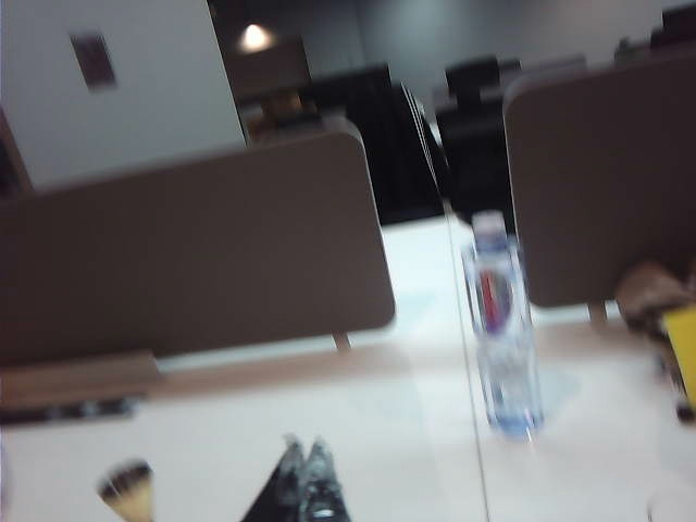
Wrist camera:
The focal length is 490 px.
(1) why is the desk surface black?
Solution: the desk surface is actually white, not black.
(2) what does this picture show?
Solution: it's a blurry, tilted view of a white office desk with dark dividers, a clear plastic bottle, a brush-like item and part of a gripper at the bottom edge.
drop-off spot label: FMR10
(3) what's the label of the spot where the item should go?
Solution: the label is FMR10.
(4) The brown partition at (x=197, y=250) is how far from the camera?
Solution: 796mm
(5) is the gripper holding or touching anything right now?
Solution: no, the gripper doesn't seem to be holding or touching anything.
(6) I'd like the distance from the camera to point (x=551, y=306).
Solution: 750mm
